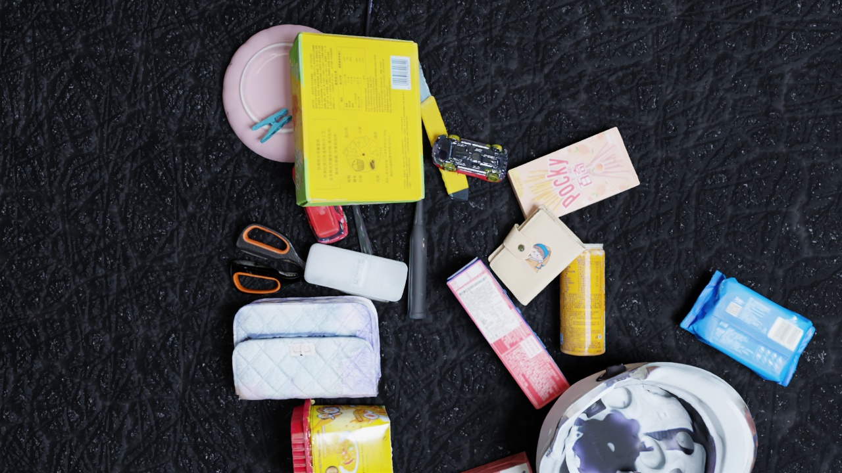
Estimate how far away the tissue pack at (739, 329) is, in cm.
79.1
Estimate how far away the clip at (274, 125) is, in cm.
79.9
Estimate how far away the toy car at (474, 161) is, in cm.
81.0
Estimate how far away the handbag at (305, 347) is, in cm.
80.6
